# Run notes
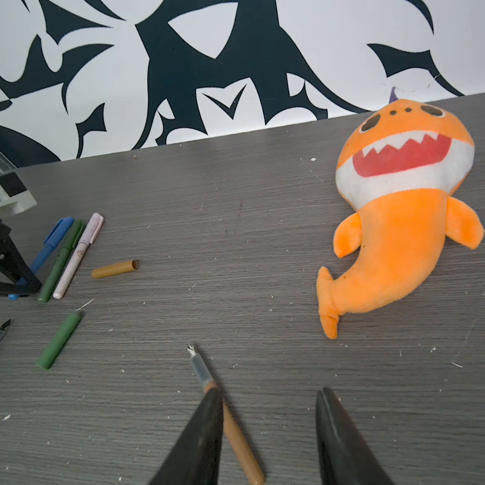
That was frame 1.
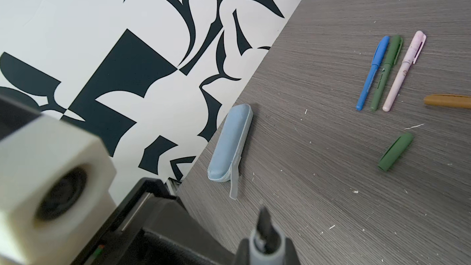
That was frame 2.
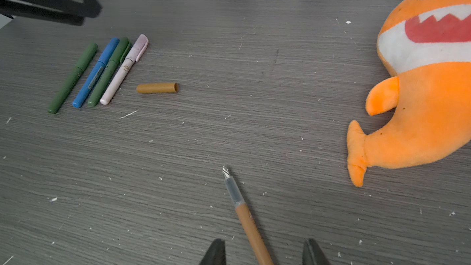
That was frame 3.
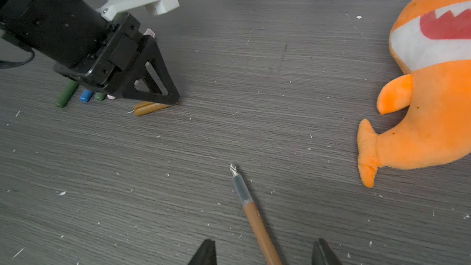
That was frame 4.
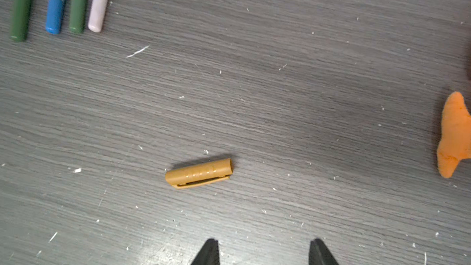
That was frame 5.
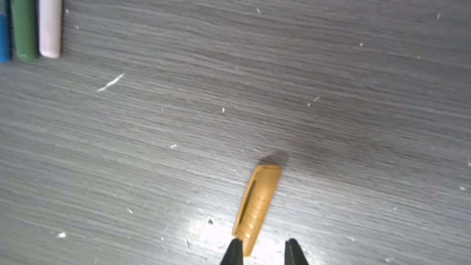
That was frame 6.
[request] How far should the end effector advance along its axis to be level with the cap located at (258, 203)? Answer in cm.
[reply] 4.5 centimeters from the fingertips.
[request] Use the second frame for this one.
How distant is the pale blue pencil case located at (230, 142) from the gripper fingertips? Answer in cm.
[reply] The fingertips are 40.7 centimeters from the pale blue pencil case located at (230, 142).
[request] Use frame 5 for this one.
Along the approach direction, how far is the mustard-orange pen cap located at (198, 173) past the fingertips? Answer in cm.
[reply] Around 9.2 centimeters to go.
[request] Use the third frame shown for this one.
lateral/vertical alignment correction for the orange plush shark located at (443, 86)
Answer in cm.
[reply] That's 16.1 centimeters to the right and 2.6 centimeters up.
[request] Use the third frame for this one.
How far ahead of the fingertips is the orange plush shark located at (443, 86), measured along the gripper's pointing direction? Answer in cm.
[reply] It's 12.6 centimeters.
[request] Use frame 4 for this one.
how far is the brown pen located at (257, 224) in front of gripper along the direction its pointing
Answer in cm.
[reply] That'd be 7.9 centimeters.
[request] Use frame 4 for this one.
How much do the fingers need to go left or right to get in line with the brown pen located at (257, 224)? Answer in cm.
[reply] Something like 0.5 centimeters to the left.
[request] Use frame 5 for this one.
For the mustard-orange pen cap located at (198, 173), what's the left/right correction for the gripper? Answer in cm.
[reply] Approximately 5.5 centimeters to the left.
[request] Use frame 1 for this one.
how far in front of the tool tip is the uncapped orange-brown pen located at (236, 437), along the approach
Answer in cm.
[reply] 6.3 centimeters forward.
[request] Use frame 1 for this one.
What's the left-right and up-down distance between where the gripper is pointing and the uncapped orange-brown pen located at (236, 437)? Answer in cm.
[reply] Go 2.4 centimeters to the left and 13.0 centimeters down.
